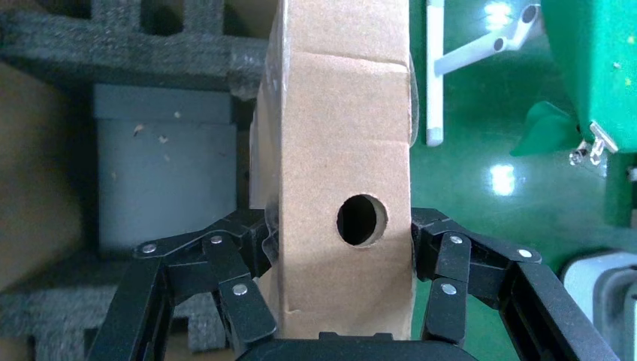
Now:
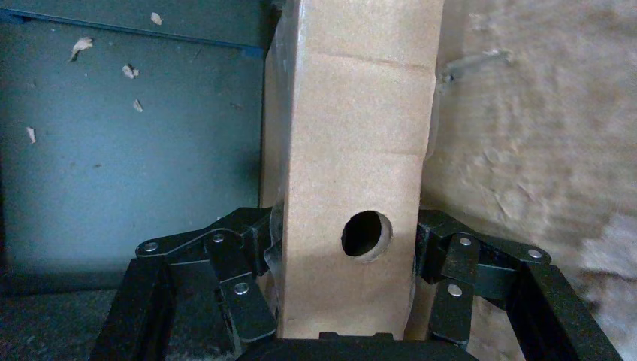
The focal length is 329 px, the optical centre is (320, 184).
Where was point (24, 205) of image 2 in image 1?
[109, 213]
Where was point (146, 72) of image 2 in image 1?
[172, 139]
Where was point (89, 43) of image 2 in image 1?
[142, 126]
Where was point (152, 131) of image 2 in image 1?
[175, 170]
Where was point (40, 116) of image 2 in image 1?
[118, 165]
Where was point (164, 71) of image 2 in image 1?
[181, 138]
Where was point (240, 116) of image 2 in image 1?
[224, 159]
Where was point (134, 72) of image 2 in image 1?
[165, 139]
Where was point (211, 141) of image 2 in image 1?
[208, 174]
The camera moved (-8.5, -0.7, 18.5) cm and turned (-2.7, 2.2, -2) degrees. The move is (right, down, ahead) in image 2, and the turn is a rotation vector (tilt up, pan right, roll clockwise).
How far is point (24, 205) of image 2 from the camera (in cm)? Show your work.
Match in image 1: (109, 213)
Lens distortion: small
With the camera's turn undone = (109, 213) rotated by (2.7, -2.2, 2) degrees = (91, 190)
Shift in x = 91 - 24 = 67 px
Pixels from centre = 91 - 320 = -229 px
Depth = (focal length * move right - pixels from centre * move ahead) / shift = (329 * (-8.5) - (-229) * 18.5) / 67 = (-2796.5 - (-4236.5)) / 67 = 1440 / 67 = 21.5 cm
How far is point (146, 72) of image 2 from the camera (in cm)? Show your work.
Match in image 1: (172, 139)
Lens distortion: small
With the camera's turn undone = (172, 139) rotated by (2.7, -2.2, 2) degrees = (157, 117)
Shift in y = 117 - 72 = 45 px
Pixels from centre = 117 - 184 = -67 px
Depth = (focal length * move down - pixels from centre * move ahead) / shift = (329 * (-0.7) - (-67) * 18.5) / 45 = (-230.3 - (-1239.5)) / 45 = 1009.2 / 45 = 22.4 cm
